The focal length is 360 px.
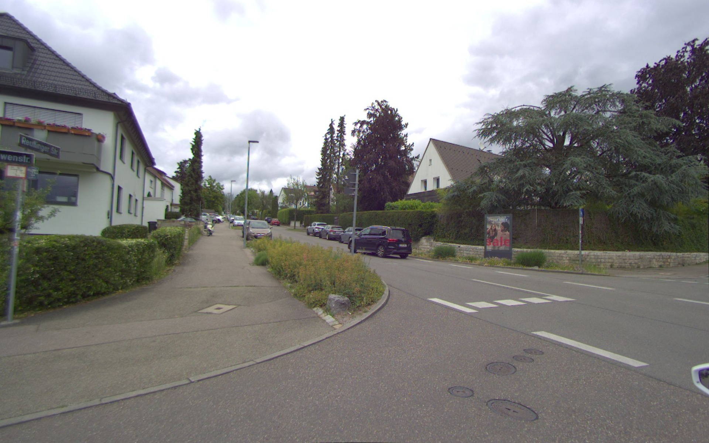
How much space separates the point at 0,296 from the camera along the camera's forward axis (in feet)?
20.8

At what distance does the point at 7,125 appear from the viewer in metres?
14.8

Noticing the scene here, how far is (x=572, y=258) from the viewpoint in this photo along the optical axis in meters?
17.2

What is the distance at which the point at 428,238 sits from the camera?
25.8 metres

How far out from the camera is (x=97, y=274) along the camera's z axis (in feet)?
24.7

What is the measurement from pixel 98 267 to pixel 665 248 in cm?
2644

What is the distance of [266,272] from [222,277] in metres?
1.63

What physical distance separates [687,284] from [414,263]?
902cm

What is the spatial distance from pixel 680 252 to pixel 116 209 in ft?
106

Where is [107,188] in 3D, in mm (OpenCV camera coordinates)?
(-12146, -1668, 17703)

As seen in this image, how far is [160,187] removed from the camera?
5177cm

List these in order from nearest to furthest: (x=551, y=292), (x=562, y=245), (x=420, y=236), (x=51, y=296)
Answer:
(x=51, y=296), (x=551, y=292), (x=562, y=245), (x=420, y=236)

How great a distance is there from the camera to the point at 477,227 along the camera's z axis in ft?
78.2

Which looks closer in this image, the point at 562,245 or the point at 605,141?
the point at 605,141

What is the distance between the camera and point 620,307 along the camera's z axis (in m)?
7.34

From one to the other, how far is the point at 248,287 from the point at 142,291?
231 cm

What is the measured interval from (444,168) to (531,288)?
30.0 metres

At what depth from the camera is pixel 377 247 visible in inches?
763

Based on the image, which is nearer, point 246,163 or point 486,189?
point 246,163

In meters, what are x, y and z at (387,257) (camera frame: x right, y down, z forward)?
(1.51, 1.60, 18.43)

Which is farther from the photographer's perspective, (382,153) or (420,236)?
(382,153)

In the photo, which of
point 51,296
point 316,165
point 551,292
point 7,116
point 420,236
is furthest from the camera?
point 316,165

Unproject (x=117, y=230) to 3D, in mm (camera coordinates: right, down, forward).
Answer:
(-10642, 271, 16116)
